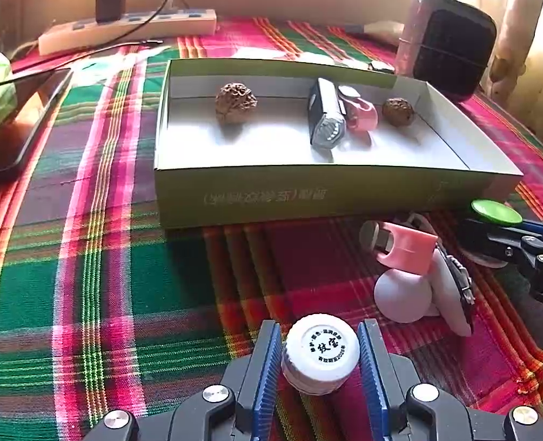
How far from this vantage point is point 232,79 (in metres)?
0.251

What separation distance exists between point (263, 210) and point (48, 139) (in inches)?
7.02

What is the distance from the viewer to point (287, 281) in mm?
149

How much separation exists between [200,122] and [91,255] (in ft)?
0.410

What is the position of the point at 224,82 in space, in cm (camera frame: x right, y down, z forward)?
(-4.0, -11.1, 25.1)

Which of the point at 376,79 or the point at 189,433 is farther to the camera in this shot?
the point at 376,79

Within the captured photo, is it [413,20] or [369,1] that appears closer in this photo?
[413,20]

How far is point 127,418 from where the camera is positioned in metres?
0.064

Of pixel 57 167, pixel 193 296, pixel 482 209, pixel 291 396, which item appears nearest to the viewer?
pixel 291 396

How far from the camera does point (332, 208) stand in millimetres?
172

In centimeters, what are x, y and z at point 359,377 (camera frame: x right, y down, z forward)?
(3.4, 6.3, 11.9)

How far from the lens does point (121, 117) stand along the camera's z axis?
0.228 meters

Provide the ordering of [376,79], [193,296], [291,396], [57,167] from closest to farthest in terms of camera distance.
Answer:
[291,396] < [193,296] < [57,167] < [376,79]

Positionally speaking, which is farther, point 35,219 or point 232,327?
point 35,219

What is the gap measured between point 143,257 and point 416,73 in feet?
1.140

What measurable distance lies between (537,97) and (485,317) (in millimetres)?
920

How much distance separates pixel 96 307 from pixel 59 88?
0.716 feet

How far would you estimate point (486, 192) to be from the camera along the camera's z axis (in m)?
0.194

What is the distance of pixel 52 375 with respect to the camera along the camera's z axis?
10.2 cm

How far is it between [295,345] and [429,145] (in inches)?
8.92

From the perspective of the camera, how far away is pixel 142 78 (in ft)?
0.914

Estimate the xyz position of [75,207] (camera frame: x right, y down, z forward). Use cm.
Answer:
(-10.9, -0.9, 16.3)

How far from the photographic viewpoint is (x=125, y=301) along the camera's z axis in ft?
0.429
